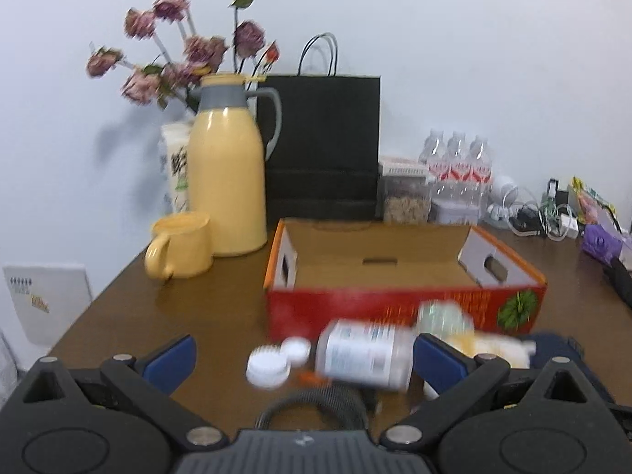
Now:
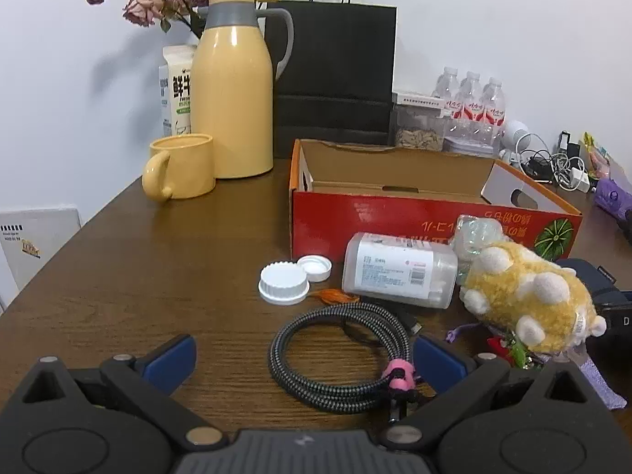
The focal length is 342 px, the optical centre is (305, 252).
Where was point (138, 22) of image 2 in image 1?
[136, 101]
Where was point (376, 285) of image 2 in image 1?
[343, 372]
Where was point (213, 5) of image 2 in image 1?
[205, 88]
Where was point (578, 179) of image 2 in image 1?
[566, 226]
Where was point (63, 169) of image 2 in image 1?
[70, 230]
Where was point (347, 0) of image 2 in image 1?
[333, 71]
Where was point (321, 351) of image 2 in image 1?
hidden
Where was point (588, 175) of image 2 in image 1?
[577, 220]
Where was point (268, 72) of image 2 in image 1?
[258, 153]
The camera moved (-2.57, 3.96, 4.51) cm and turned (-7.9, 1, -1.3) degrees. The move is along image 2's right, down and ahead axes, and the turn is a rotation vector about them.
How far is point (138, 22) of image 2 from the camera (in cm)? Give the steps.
In image 1: (136, 101)
Lens distortion: too large to triangulate
Depth ≈ 42.8 cm
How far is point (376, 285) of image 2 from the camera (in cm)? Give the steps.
In image 1: (343, 372)
Lens distortion: small
Corrected for the turn = (343, 372) rotated by (7.9, -1, 1.3) degrees = (334, 322)
Shift in x = 334 − 376 = -42 px
Pixels from centre = 334 − 305 = 29 px
Depth = (focal length × move right − pixels from centre × move ahead) / shift = (342 × (-2.57) − 29 × 4.51) / (-42) = (-878.94 − 130.79) / (-42) = -1009.73 / (-42) = 24.0 cm
